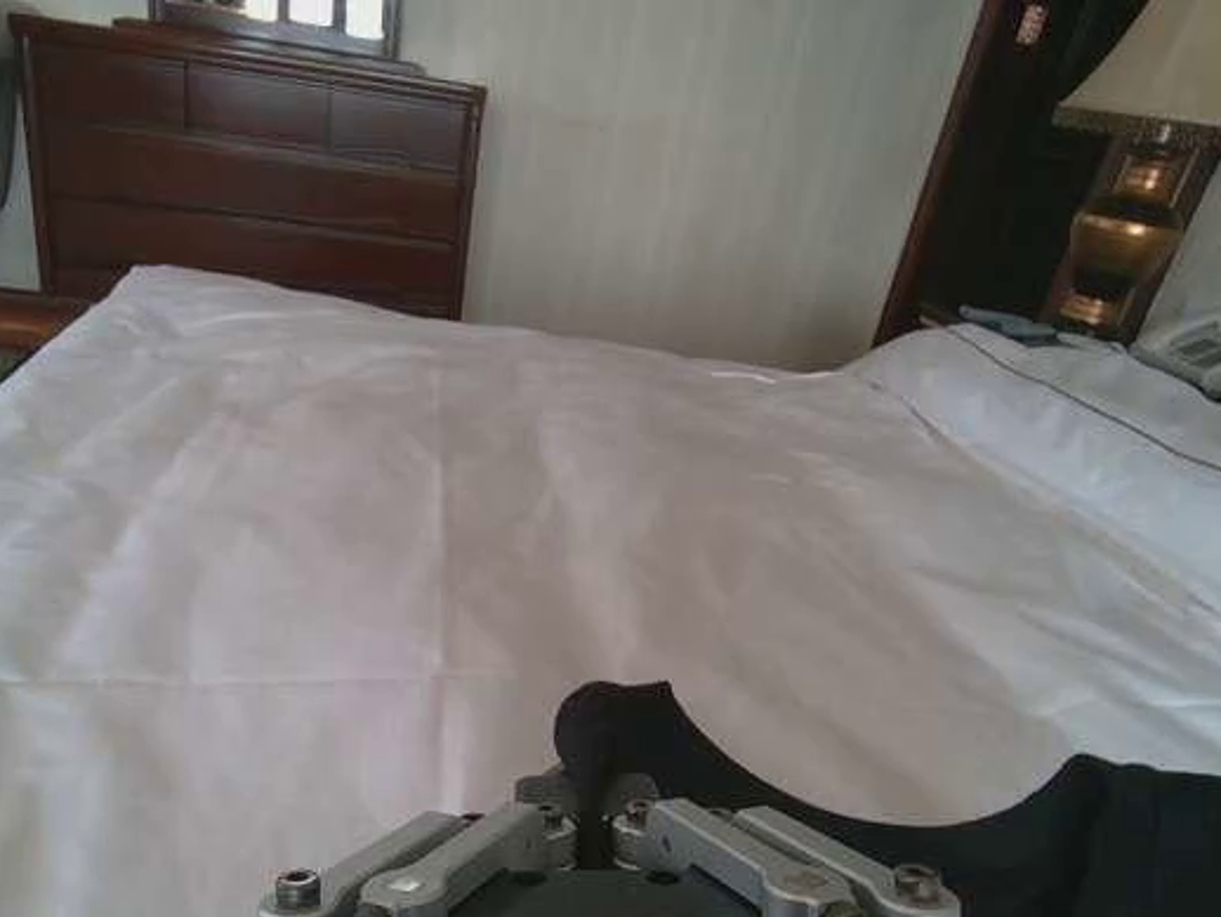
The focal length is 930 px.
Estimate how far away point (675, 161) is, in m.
3.005
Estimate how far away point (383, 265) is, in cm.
258.6
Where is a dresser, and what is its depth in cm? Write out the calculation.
Pixel: (206, 152)
Endpoints: (30, 155), (474, 183)
Span in pixels = √((474 - 30)² + (183 - 155)²) = 445 px
Actual span ≈ 113.5 cm
Distance from the camera = focal length · actual span / span in pixels = 930 · 113.5 / 445 = 237.2 cm
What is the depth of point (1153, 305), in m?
2.166
